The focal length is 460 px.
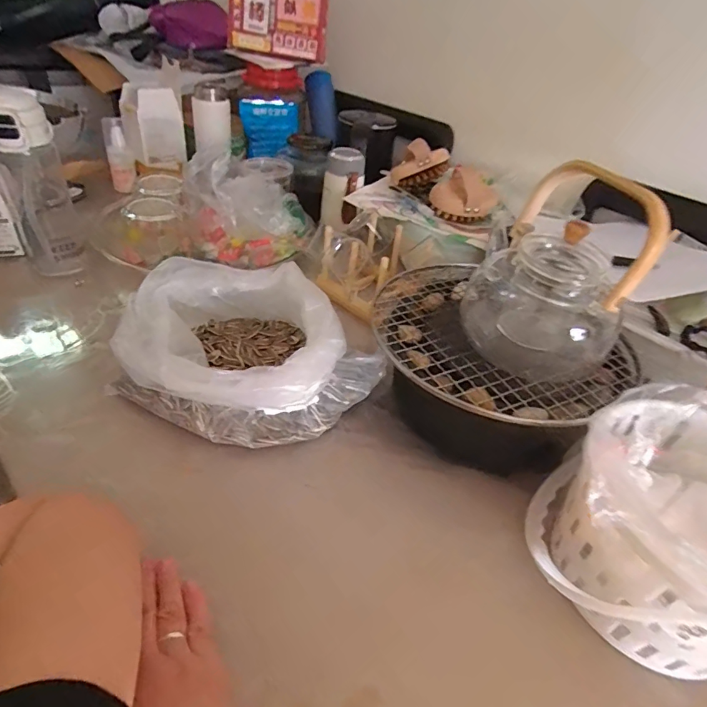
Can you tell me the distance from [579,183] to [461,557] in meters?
0.678

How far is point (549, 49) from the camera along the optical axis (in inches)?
52.42

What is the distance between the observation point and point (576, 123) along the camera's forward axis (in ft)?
4.655

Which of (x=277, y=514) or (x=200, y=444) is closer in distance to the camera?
(x=277, y=514)

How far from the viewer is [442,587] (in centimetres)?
36.5

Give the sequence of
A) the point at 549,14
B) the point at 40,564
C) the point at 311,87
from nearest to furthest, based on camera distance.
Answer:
the point at 40,564
the point at 311,87
the point at 549,14

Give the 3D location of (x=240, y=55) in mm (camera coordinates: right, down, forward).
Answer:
(-251, -659, 1008)

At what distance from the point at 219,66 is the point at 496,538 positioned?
1.235 m

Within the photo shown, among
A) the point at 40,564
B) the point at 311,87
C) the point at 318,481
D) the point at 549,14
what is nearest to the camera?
the point at 40,564

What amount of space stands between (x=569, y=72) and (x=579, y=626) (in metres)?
1.523

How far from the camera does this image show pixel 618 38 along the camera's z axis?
1259 millimetres

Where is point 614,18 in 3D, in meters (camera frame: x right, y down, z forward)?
(0.707, -0.907, 1.232)

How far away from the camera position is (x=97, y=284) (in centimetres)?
69.8

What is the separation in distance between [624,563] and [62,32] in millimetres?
1944

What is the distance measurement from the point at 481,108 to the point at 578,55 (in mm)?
308

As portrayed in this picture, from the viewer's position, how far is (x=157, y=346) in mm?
403

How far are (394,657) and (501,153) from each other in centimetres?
160.0

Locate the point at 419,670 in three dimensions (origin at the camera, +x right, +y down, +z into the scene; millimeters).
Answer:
(47, 225, 324)

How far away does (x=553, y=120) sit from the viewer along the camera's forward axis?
1.450 metres

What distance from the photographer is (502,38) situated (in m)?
1.351

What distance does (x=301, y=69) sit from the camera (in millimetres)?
1028

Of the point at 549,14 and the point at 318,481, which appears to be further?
the point at 549,14

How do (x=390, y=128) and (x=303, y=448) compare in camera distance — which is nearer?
(x=303, y=448)
